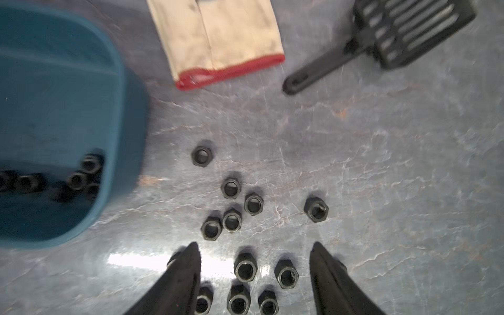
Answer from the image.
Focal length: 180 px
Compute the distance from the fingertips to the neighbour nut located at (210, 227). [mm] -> 113
